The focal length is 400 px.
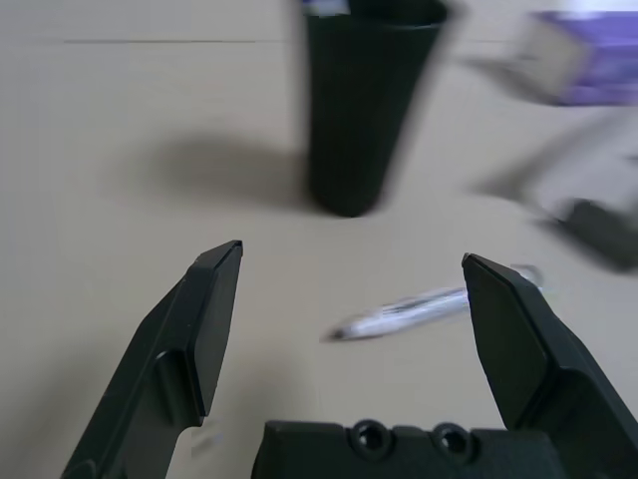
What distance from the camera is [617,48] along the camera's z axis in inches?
13.71

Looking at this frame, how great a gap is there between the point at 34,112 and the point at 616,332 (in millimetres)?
475

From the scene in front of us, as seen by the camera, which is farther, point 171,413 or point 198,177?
point 198,177

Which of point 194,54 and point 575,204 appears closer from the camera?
point 575,204

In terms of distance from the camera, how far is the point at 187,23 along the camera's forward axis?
1.687ft

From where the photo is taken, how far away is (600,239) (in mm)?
247

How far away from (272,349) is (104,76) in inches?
14.32

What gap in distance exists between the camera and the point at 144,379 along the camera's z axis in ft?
0.235

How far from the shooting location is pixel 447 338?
211 mm

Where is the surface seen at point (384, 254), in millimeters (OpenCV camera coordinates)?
(42, 8, 250)

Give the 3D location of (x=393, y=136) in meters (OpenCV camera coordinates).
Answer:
(0.041, -0.058, 0.214)

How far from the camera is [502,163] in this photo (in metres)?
0.323

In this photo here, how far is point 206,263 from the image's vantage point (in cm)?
10.6

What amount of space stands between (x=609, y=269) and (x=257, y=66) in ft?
1.240

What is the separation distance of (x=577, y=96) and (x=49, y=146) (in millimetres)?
484

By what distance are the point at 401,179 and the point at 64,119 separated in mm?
299

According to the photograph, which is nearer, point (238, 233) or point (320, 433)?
point (320, 433)

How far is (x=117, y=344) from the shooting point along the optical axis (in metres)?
0.202

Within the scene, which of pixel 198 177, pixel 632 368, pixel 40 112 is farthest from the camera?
pixel 40 112

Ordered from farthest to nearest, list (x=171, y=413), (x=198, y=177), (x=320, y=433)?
1. (x=198, y=177)
2. (x=171, y=413)
3. (x=320, y=433)

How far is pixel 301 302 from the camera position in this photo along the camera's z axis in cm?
22.4

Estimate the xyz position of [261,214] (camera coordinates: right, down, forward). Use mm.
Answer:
(-39, -19, 273)

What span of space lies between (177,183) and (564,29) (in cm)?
38.8
